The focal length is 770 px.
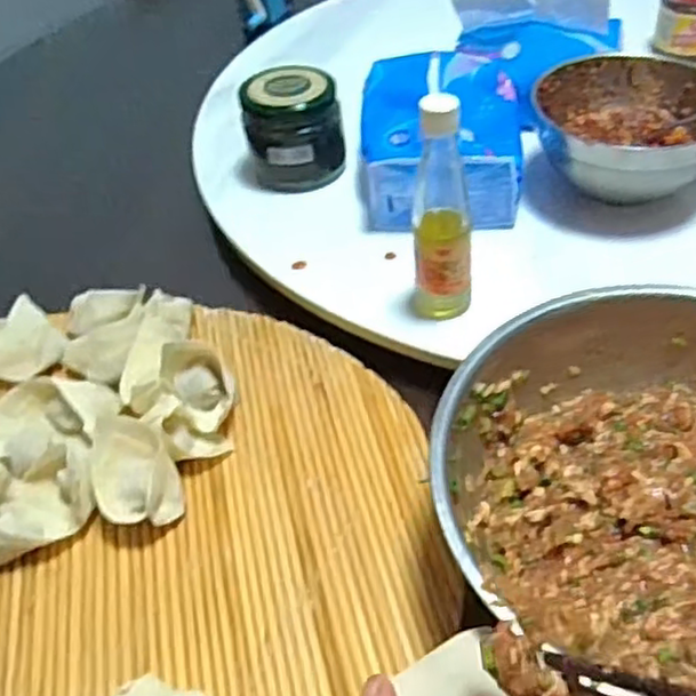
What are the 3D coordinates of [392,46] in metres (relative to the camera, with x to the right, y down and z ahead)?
(0.046, -0.298, 0.768)

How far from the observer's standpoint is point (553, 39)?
60.1cm

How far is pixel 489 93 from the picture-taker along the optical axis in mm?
574

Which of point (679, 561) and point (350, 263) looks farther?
point (350, 263)

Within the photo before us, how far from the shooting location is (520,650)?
0.811 ft

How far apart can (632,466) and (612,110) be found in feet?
1.042

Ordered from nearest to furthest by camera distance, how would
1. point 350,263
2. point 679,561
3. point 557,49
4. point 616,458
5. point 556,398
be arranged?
point 679,561
point 616,458
point 556,398
point 350,263
point 557,49

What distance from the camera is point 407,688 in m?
0.281

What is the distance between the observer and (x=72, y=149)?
77.3 cm

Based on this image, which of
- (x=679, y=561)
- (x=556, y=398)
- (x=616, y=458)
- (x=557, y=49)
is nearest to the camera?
(x=679, y=561)

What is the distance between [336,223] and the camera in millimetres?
559

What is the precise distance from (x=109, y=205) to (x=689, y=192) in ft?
1.782

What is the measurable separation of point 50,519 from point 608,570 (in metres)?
0.284

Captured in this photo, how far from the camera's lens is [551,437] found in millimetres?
396

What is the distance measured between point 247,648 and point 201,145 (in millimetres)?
427

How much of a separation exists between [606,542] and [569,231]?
0.266 meters

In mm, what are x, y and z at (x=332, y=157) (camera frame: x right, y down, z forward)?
(-11, -144, 590)

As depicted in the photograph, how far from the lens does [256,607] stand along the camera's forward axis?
36.8 cm

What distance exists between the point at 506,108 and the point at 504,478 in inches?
12.37

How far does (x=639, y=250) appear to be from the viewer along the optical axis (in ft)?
1.791

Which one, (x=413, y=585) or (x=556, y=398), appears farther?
(x=556, y=398)

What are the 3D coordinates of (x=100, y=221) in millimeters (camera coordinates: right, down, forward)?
(-240, -124, 785)
